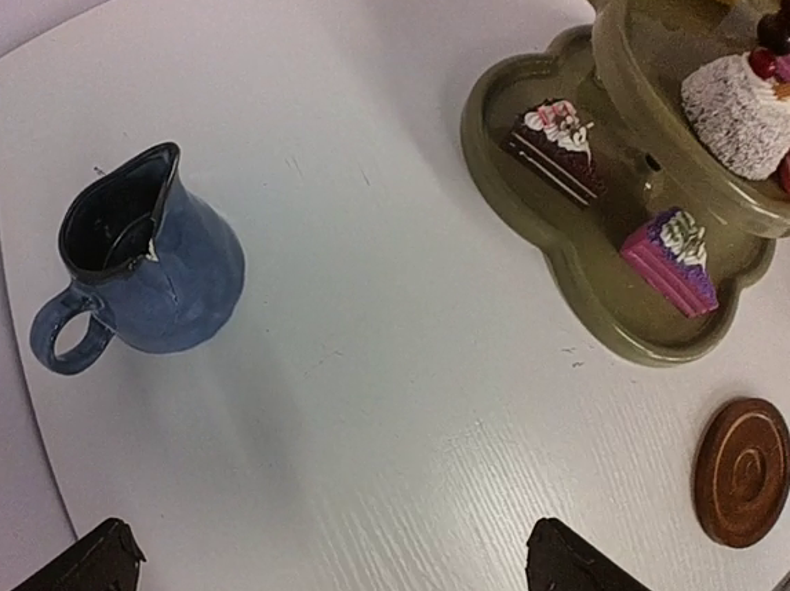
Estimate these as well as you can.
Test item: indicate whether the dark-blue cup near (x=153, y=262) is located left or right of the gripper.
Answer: left
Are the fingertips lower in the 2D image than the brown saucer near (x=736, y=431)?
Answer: yes
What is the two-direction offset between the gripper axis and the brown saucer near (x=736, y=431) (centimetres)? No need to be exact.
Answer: right 28 centimetres, then down 9 centimetres
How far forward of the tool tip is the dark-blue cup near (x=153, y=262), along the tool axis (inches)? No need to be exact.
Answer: around 5 inches
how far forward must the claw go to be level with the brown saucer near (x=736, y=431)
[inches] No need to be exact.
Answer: around 5 inches
